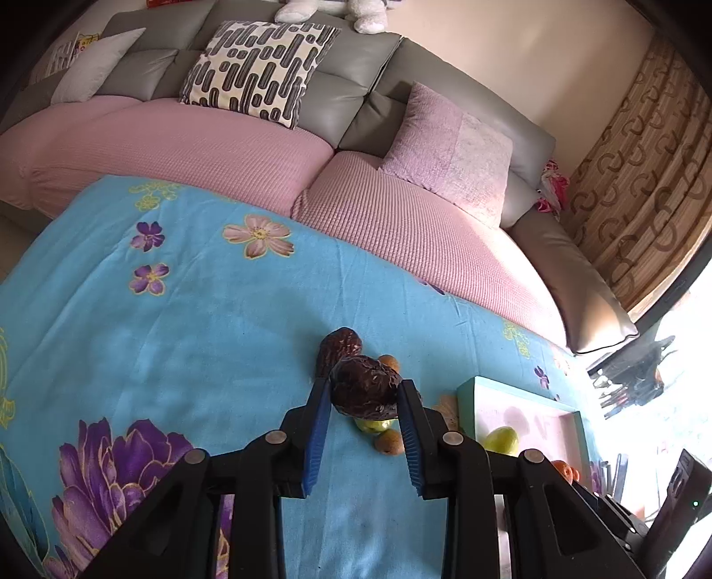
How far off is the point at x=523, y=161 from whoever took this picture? Its depth is about 82.8 cm.
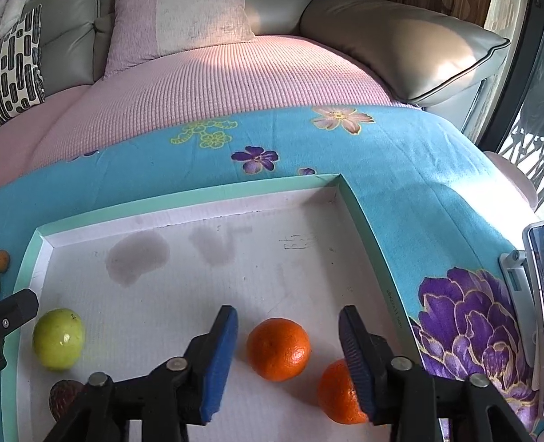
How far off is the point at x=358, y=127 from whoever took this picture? Its depth is about 31.7 cm.
